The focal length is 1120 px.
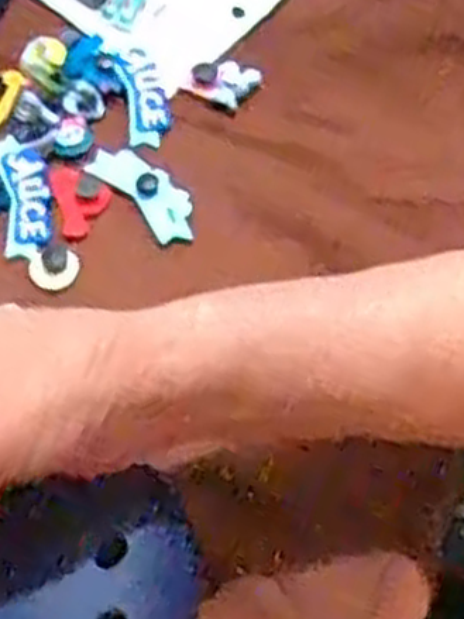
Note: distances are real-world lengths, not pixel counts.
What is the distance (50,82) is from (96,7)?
0.202ft

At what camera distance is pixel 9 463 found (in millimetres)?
310

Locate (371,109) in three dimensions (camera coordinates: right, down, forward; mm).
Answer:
(65, -93, 522)

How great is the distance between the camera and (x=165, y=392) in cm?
32.6

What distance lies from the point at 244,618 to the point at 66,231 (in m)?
0.185

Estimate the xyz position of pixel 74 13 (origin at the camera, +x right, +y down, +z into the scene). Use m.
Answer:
(-0.080, -0.150, 0.557)

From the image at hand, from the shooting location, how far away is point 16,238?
48.7 centimetres

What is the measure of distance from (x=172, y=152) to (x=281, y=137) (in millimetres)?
50

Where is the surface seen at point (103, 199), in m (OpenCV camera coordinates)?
(-0.057, -0.049, 0.498)

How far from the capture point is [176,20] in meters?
0.541

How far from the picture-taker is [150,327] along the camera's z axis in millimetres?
330

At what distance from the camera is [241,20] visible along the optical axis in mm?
548

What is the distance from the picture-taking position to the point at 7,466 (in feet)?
1.016

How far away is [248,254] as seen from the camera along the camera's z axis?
486 millimetres

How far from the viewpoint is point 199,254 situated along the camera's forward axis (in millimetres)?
484

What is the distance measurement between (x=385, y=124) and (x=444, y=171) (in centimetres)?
3.6
